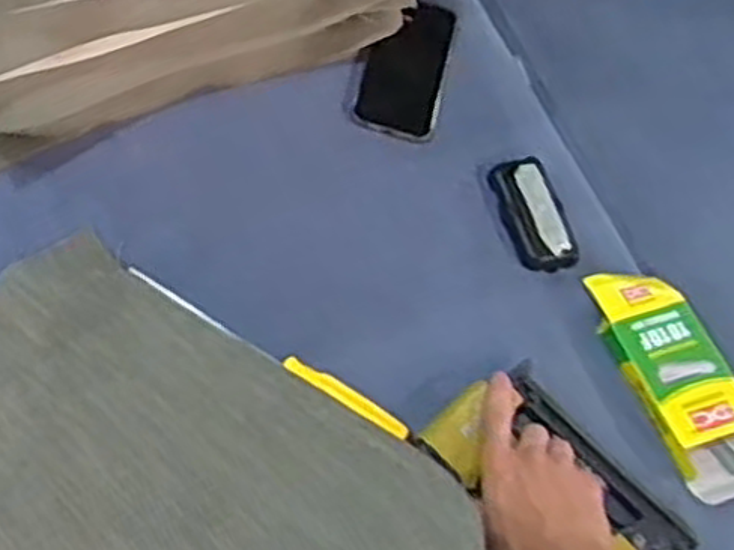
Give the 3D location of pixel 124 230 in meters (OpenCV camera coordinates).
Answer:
(-0.241, -0.041, 0.928)

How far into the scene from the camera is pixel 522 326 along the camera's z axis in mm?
959

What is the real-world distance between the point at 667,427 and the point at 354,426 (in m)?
0.355

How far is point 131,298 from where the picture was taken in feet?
2.632

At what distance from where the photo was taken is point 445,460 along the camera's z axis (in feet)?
2.779

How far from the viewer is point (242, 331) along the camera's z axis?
945mm

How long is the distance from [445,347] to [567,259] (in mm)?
140

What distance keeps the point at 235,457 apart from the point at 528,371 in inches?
12.91

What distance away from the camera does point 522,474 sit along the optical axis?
81.6 centimetres

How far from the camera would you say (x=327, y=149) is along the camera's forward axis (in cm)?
96.5

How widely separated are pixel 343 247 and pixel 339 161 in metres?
0.085

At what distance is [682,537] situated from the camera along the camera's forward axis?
2.913 feet

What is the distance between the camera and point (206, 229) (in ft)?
3.116

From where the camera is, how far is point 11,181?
0.887 m

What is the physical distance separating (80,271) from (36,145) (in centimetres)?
15.3

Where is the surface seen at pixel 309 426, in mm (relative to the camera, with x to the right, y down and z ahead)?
(-44, 103, 681)

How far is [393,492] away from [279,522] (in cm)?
7.4

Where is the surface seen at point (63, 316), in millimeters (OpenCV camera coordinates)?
(-260, 39, 796)
